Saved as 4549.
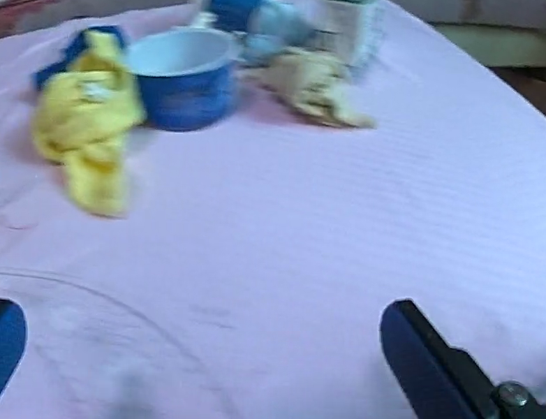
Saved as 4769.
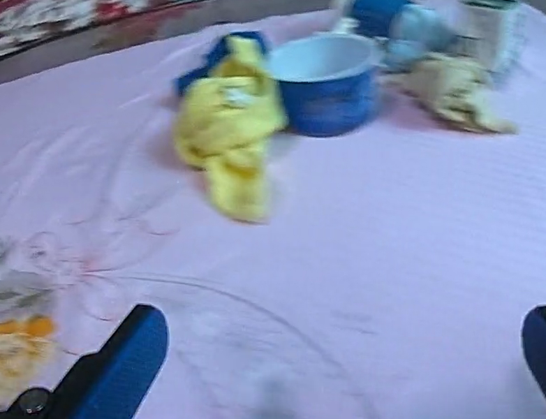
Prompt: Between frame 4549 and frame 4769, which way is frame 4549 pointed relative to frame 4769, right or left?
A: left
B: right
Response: B

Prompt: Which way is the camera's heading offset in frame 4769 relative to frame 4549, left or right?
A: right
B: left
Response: B

